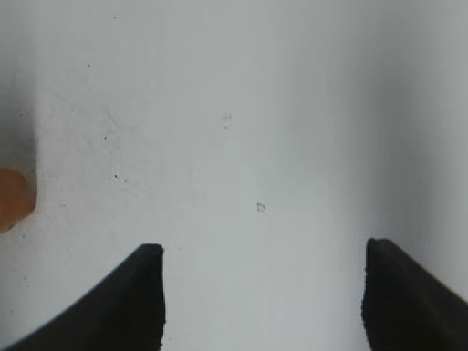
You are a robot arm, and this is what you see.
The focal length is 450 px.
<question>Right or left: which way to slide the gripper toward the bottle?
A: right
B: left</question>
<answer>B</answer>
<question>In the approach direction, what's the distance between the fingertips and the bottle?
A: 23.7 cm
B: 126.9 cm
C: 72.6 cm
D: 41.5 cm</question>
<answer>A</answer>
